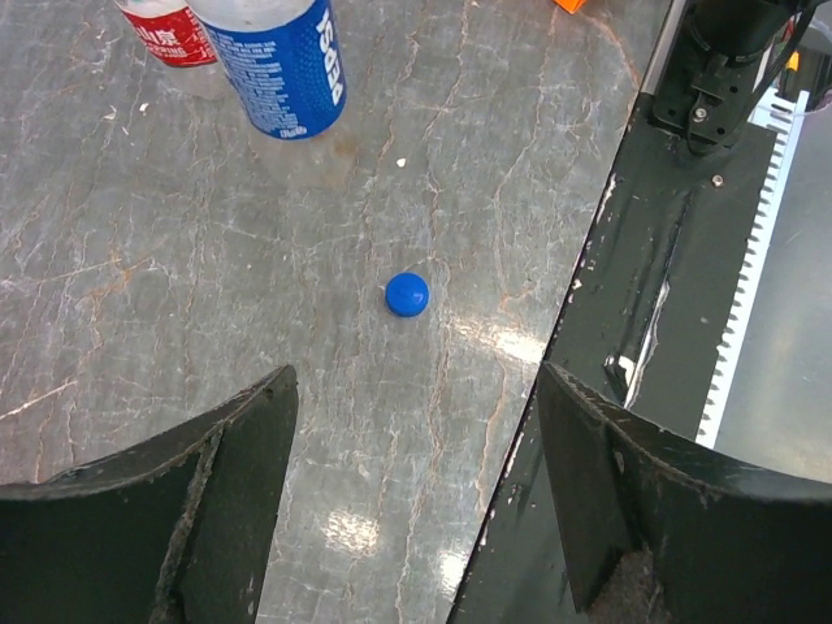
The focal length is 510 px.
**From where the camera sits, is the blue cap @ column 406, row 295 farther or closer than the blue-labelled bottle?
1: farther
2: closer**
1

**To end up at the blue-labelled bottle, should the blue cap @ column 406, row 295 be nudged left or right?
1: right
2: left**
2

**The blue cap @ column 406, row 295 narrower than 0.05 metres?
1: No
2: Yes**
2

**The direction from the blue cap @ column 406, row 295 to the blue-labelled bottle in the image: down or up?
1: down
2: up**
2

